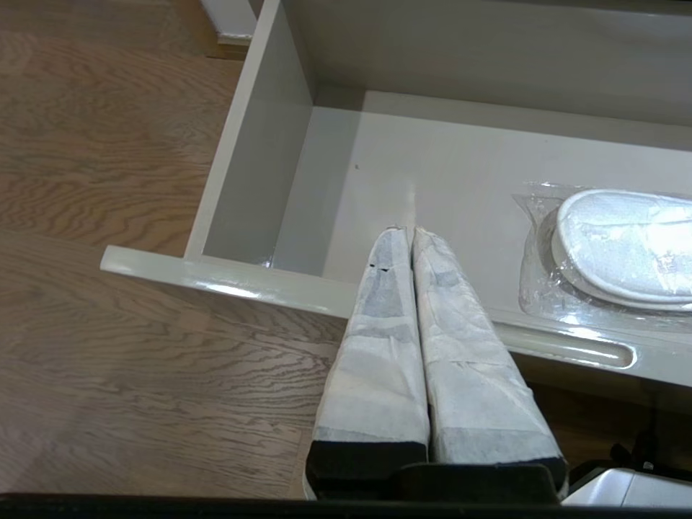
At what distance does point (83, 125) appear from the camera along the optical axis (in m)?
1.146

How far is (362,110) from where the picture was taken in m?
0.578

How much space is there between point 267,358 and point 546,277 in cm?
58.2

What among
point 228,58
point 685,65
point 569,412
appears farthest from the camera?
point 228,58

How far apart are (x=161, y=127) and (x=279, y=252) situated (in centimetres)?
72.4

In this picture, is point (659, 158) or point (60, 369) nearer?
point (659, 158)

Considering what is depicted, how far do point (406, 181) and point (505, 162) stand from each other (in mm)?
116

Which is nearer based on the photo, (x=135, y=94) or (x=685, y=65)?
(x=685, y=65)

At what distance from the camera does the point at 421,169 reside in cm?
54.7

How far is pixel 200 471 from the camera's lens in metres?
0.872

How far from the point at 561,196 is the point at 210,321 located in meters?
0.699

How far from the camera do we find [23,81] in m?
1.222

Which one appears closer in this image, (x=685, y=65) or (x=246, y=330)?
(x=685, y=65)

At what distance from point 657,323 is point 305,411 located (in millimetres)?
606

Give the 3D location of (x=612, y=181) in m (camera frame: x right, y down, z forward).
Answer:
(0.297, -0.087, 0.508)

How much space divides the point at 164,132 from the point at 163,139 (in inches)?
0.67

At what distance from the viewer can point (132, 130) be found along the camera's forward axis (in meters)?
1.116

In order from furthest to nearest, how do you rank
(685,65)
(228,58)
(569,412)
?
(228,58) → (569,412) → (685,65)

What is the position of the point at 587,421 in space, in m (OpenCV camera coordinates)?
(0.415, 0.278, 0.781)

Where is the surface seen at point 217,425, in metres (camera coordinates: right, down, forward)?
(-0.242, 0.313, 0.889)

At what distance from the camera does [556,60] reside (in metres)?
0.456

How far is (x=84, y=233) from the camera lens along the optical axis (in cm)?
106.1

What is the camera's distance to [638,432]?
0.764 meters
